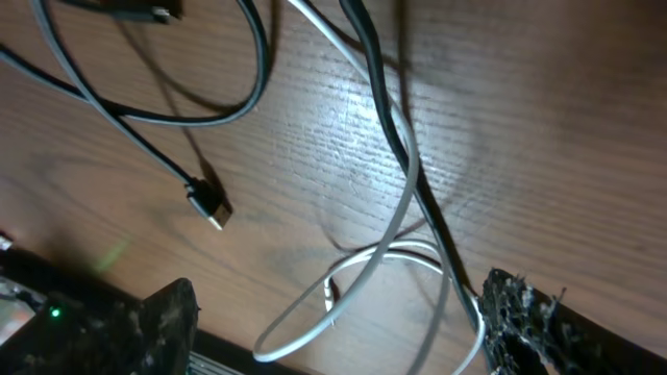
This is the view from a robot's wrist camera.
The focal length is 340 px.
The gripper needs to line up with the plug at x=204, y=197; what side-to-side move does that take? Approximately 2.9 in left.
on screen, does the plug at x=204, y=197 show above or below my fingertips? The plug at x=204, y=197 appears above the fingertips in the shot.
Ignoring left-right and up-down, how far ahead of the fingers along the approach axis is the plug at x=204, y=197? 4.0 in in the pointing direction.
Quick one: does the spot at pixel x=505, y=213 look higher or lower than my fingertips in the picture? In the picture, the spot at pixel x=505, y=213 appears higher than the fingertips.
